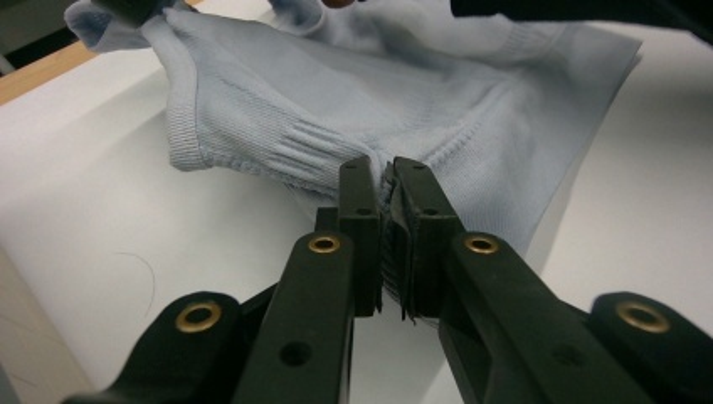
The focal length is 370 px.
[request] distance camera the spot at column 513, row 297
Measure in centimetres. Number only.
[reply] 6.2
[request] Which is nearer in depth, the spot at column 601, row 248 or the spot at column 258, row 197?
[reply] spot at column 601, row 248
[request] Estimate how far from the lens the spot at column 133, row 108 is. Measure in centimetres. Number only.
[reply] 28.3
[request] Give me the range from the camera to the spot at column 478, row 120. Measure in centimetres. Number only.
[reply] 18.6
